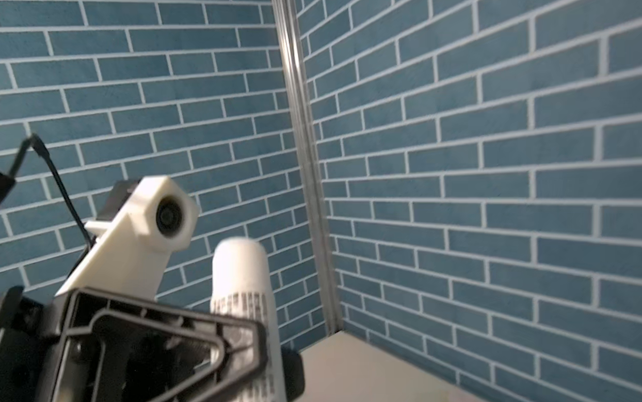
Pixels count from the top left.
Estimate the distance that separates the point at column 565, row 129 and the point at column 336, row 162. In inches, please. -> 15.8 in
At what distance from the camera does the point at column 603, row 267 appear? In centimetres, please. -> 46.2 cm
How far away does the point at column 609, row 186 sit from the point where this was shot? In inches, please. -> 17.6 in
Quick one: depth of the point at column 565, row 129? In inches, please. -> 18.4 in
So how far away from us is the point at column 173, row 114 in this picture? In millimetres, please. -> 647 mm
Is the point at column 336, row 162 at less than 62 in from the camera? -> Yes
